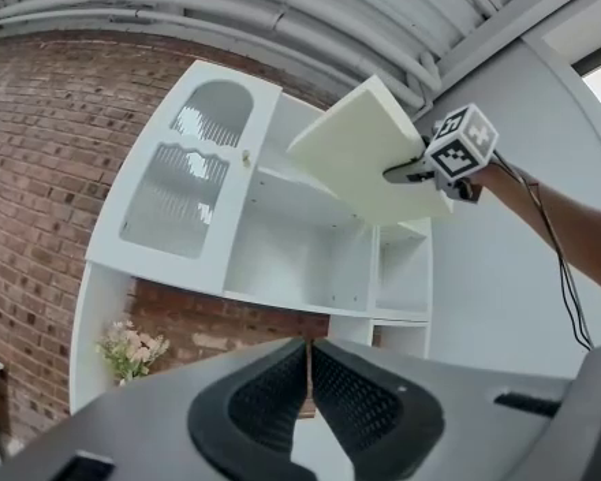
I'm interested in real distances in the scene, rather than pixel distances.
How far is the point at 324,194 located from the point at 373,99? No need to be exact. About 33 cm, straight-line.
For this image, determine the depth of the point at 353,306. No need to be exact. It's 61 cm away.
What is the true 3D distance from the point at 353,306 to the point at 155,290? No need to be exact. I get 66 cm.
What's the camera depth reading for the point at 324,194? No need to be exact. That's 58 cm.
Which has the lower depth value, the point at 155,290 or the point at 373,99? The point at 373,99 is nearer.
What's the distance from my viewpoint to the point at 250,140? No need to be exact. It's 50 cm away.
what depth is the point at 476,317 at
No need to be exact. Somewhere near 76 cm.
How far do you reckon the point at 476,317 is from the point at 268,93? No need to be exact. Roughly 126 cm in a straight line.
